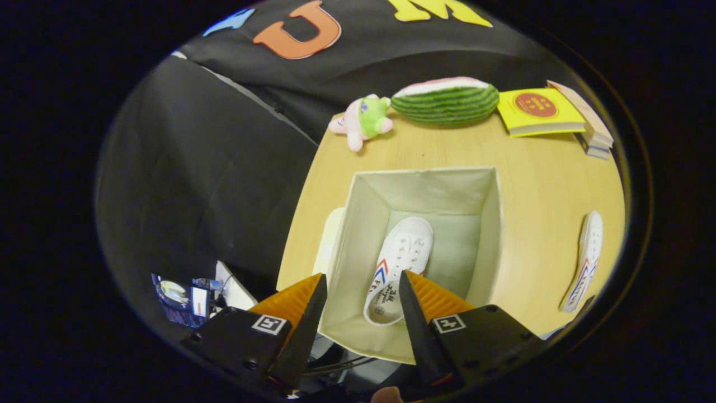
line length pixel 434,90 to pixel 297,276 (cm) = 63.3
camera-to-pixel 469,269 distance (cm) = 26.0
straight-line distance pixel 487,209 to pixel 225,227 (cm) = 100.8
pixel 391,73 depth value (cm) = 44.8
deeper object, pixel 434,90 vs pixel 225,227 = pixel 225,227
